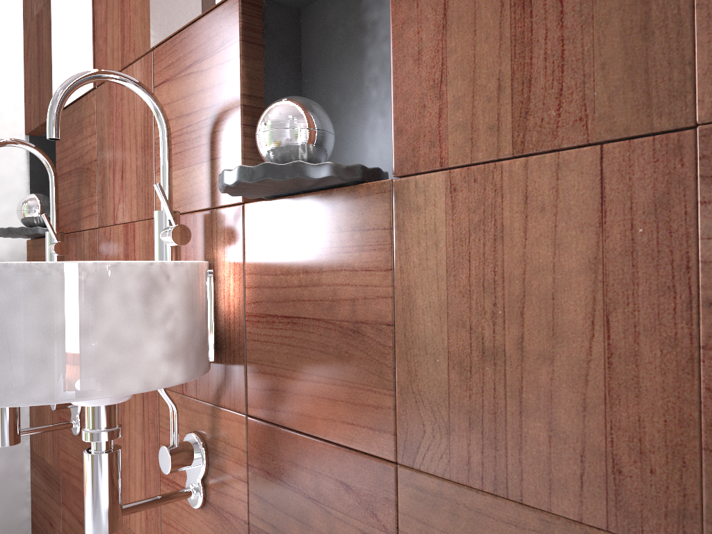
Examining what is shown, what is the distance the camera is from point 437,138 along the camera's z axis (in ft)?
2.08

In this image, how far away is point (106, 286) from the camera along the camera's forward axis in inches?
29.4

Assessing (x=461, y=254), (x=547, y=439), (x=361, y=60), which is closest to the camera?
(x=547, y=439)

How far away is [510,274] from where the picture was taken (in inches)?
22.5

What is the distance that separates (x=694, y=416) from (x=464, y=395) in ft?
0.70

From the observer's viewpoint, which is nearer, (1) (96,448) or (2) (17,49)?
(1) (96,448)

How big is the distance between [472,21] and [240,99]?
44 centimetres

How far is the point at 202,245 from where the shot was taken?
1.02m

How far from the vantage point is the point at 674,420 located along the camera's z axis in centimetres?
46

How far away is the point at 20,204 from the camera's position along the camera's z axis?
1701 mm

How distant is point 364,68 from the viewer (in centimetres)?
89

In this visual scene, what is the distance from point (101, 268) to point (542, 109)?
53cm

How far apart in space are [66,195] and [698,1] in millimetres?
1497

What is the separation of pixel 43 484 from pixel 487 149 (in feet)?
5.65

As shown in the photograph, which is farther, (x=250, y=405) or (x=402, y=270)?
(x=250, y=405)

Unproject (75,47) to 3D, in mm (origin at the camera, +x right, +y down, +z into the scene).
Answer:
(-677, -529, 1488)

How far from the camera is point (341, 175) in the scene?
714 mm

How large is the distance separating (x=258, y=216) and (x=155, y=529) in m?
0.69

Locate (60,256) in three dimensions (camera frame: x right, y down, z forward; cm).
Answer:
(-71, -3, 148)

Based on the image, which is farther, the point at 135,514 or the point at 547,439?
the point at 135,514

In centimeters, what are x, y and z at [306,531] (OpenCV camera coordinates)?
(-7, 35, 81)

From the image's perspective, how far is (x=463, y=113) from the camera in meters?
0.61

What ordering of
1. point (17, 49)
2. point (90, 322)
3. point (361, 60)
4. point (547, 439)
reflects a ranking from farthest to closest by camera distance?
point (17, 49), point (361, 60), point (90, 322), point (547, 439)
